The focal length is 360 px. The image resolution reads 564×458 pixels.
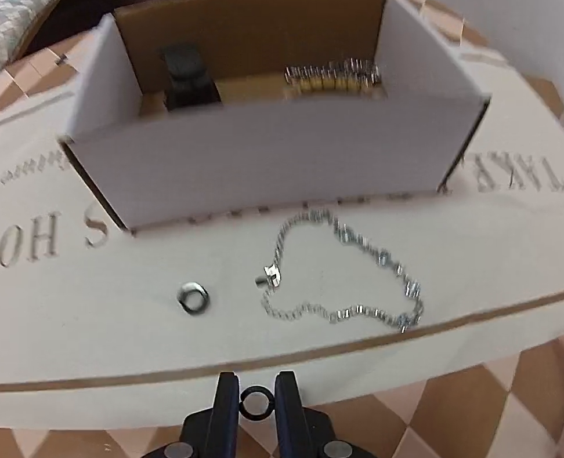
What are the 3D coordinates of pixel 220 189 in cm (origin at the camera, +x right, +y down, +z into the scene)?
(-2.8, -1.9, 16.5)

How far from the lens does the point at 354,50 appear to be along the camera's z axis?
0.761ft

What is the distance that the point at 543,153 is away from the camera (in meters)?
0.222

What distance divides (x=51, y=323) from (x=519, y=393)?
244 mm

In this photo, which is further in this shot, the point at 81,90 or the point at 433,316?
the point at 433,316

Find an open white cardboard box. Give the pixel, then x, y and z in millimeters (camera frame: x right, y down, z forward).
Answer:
(275, 162), at (-3, -29, 154)

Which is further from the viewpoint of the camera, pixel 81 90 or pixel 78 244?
pixel 78 244

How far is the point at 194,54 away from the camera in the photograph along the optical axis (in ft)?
0.561

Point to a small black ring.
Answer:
(256, 403)

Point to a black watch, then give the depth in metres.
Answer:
[188, 78], 0.161 metres

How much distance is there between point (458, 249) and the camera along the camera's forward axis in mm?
175

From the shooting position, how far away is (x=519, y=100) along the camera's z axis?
0.254 meters

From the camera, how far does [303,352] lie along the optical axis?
5.81 inches

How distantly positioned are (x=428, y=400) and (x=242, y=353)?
88 millimetres

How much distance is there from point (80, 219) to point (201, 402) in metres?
0.125

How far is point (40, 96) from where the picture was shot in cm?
24.9

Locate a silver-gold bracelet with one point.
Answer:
(336,76)

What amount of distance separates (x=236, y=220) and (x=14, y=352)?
141 millimetres

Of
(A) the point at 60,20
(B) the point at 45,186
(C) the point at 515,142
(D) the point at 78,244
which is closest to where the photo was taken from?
(D) the point at 78,244

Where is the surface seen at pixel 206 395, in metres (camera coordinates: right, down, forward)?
(-0.032, 0.070, 0.137)

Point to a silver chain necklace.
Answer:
[344,272]

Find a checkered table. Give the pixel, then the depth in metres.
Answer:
(455, 440), 0.127 metres

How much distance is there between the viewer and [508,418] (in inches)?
5.15
